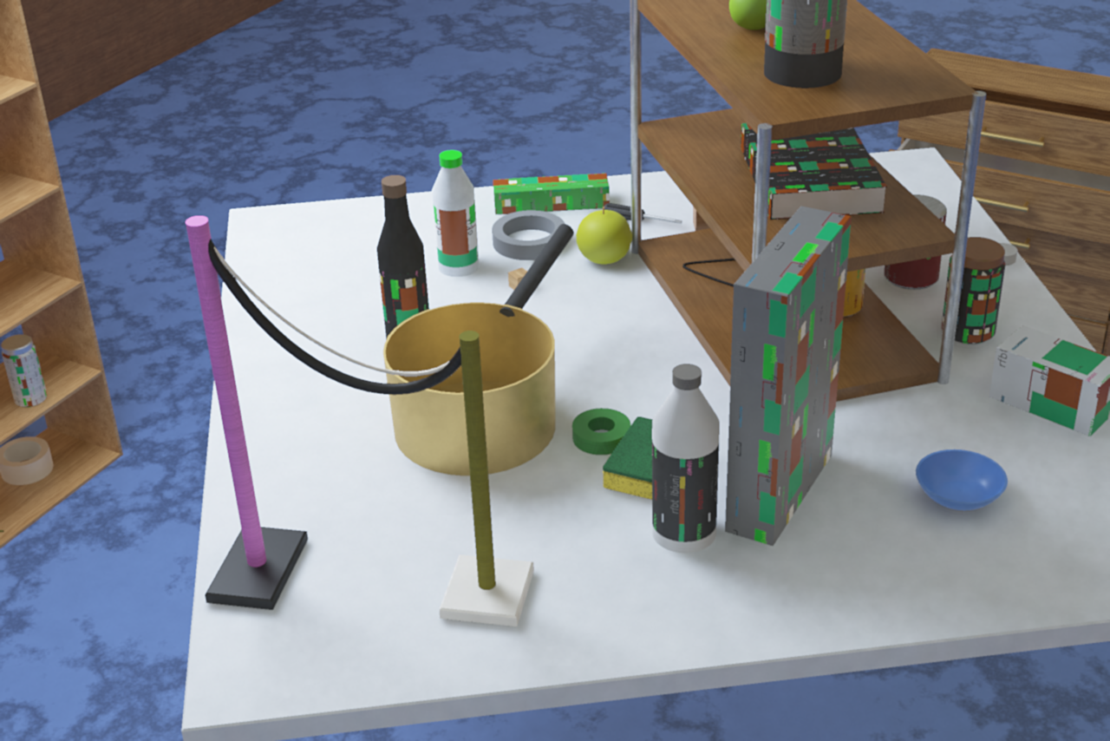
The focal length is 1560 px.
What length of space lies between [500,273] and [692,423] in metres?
0.662

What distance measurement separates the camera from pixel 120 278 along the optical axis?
3.992 meters

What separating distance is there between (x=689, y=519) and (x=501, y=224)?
74.7cm

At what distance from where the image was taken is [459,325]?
1.900 metres

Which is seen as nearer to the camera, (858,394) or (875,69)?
(875,69)

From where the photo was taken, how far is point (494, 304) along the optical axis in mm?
1883

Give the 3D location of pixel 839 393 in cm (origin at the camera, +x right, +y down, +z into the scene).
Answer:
(34.5, 2.8, 188.3)

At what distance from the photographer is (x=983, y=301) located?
1.946 m

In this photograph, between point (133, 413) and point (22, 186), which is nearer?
point (22, 186)

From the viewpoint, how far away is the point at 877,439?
1.821 metres

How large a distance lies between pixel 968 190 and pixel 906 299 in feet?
1.097

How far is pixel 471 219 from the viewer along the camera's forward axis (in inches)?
84.12

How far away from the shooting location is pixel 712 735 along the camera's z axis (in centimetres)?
261.8

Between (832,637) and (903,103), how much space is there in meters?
0.584

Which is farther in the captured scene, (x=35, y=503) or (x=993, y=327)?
(x=35, y=503)

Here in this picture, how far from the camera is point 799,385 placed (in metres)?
1.608

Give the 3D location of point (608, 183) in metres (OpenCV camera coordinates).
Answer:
(0.079, -0.278, 2.319)
